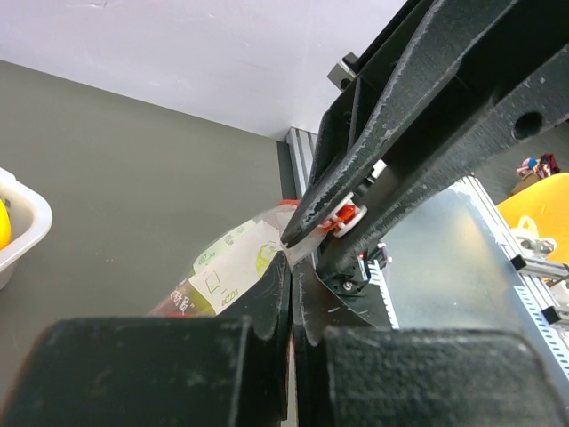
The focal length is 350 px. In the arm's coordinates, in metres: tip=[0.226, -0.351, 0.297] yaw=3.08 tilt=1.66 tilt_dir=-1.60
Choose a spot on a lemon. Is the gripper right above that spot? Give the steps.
Lemon: pixel (4, 221)
Where the gripper would land: (291, 258)
Offset right in the image ≈ -0.197 m
Offset up in the image ≈ 0.107 m
Image right, in the arm's axes = (cos(yaw), sin(yaw)) = (cos(3.08), sin(3.08)) = (-0.998, 0.062)
Image up, in the arm's axes = (-sin(yaw), cos(yaw)) = (-0.062, -0.998)
Move = offset right * image right + offset up * image up = -0.197 * (-0.998, 0.062) + 0.107 * (-0.062, -0.998) = (0.190, -0.119) m
Target = tip + move = (0.226, -0.351) + (0.190, -0.119) = (0.416, -0.470) m
Distance to move = sqrt(0.190^2 + (-0.119)^2) = 0.224 m
Lined up (within 0.02 m)? 0.224 >= 0.02, so no
